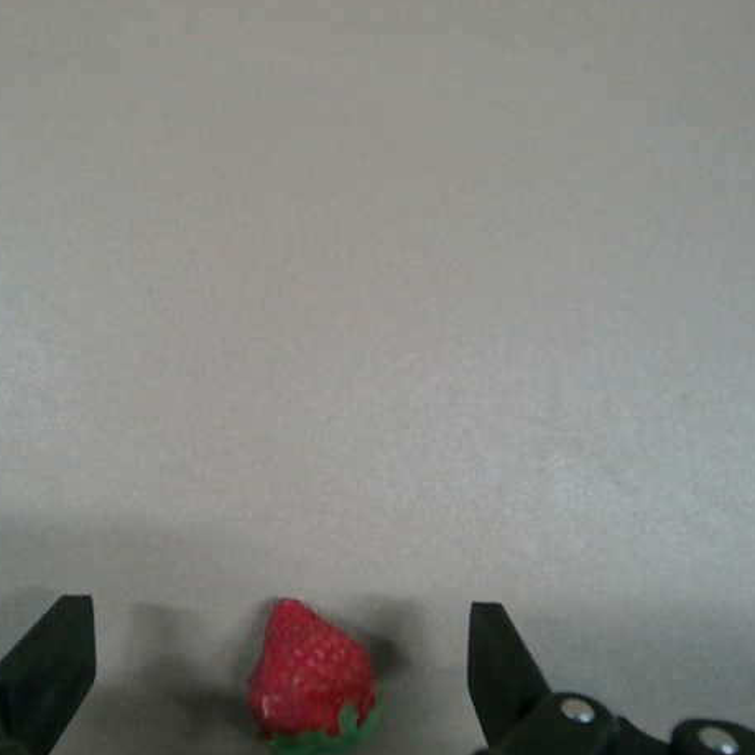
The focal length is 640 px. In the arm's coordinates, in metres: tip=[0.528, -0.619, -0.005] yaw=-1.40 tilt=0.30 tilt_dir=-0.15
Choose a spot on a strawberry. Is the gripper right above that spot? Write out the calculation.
Strawberry: at (311, 685)
Where the gripper would land: (282, 637)
Gap right in the image ≈ 0.006 m
Gap up in the image ≈ -0.007 m
Image right, in the arm's axes = (cos(yaw), sin(yaw)) = (cos(-1.40), sin(-1.40)) = (0.170, -0.985)
Image up, in the arm's axes = (-sin(yaw), cos(yaw)) = (0.985, 0.170)
Move = gap right · image right + gap up · image up = 0.006 · (0.170, -0.985) + (-0.007) · (0.985, 0.170) = (-0.006, -0.007) m
Target = tip + move = (0.528, -0.619) + (-0.006, -0.007) = (0.522, -0.626) m
Length of the move = √((-0.006)² + (-0.007)²) = 0.009 m
Lined up (within 0.02 m)? 0.009 < 0.02, so yes
